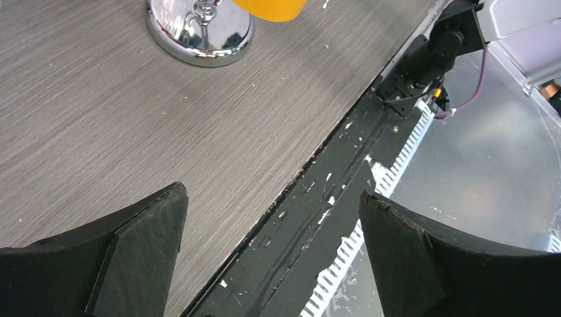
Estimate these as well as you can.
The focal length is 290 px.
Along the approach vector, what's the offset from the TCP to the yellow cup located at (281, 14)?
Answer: The yellow cup located at (281, 14) is 142 mm ahead.
